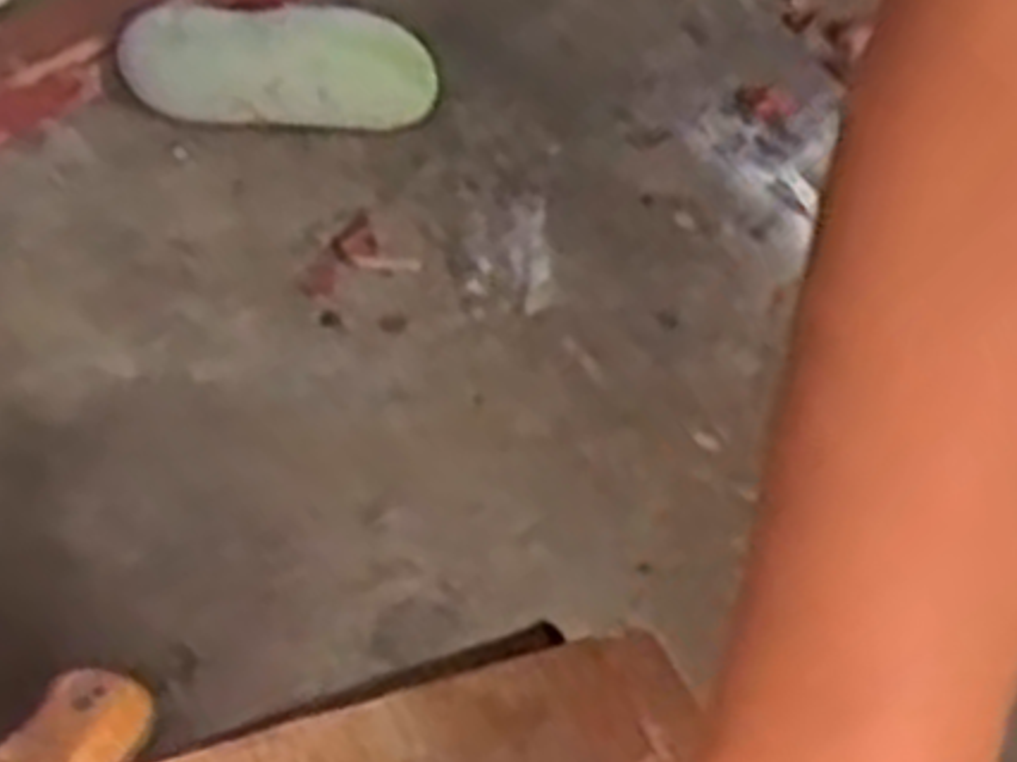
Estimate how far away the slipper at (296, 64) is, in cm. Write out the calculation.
Edges: (115, 58), (437, 72)
Real span across the line of sight ~ 28.2 cm
Span in pixels = sqrt((437 - 115)**2 + (72 - 58)**2) = 322 px
Focal length ~ 1820 px
Depth = focal length * real span / span in pixels = 1820 * 28.2 / 322 = 159.4 cm
